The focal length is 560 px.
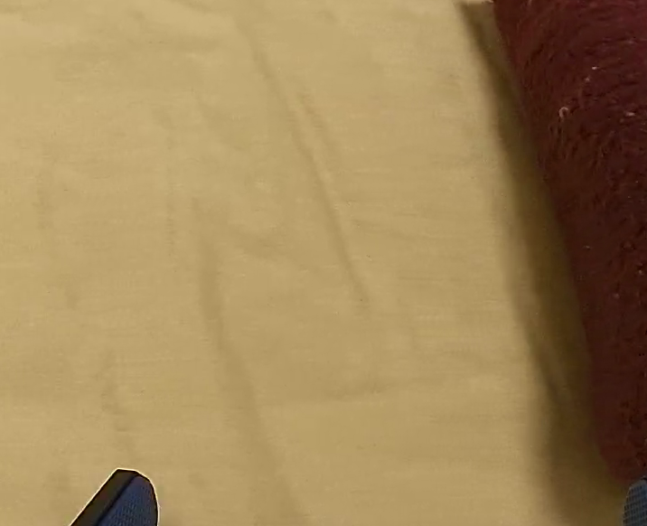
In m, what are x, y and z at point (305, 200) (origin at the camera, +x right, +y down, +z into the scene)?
(-0.006, -0.022, 0.194)

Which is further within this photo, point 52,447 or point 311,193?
point 311,193

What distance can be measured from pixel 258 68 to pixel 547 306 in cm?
14.5

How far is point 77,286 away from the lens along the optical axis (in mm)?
169

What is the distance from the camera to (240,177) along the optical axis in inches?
7.61

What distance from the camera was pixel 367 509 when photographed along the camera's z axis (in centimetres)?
15.8

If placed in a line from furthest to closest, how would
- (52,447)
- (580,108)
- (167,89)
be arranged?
(167,89) → (580,108) → (52,447)

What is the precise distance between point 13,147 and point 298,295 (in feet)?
0.400

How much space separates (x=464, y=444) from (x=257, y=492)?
0.069 metres

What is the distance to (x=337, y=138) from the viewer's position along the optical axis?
0.206 m

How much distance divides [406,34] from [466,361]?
0.481 feet

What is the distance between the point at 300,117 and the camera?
0.679 ft

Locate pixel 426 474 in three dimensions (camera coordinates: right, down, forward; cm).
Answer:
(3.2, 6.7, 16.6)

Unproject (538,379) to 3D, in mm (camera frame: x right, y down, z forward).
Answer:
(76, 41, 185)

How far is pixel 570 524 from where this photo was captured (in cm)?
16.7

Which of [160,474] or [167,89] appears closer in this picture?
[160,474]

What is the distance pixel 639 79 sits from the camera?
0.158 m

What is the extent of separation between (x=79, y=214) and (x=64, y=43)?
0.272 ft

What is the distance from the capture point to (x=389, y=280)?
188 millimetres

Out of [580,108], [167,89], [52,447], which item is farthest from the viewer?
[167,89]

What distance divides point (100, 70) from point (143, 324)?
4.16 inches

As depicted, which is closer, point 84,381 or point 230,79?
point 84,381

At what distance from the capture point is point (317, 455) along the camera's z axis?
0.532 ft
